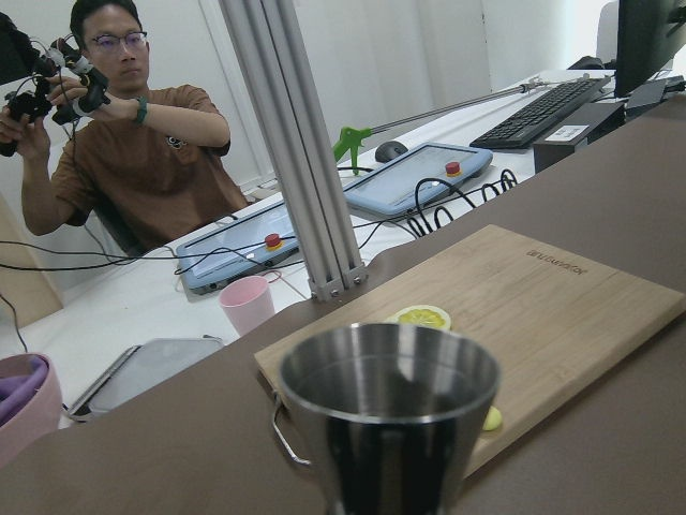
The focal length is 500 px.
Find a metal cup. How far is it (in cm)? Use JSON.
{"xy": [387, 399], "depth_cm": 16.1}
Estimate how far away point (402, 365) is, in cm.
16.5
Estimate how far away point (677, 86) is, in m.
1.065
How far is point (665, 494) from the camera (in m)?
0.309
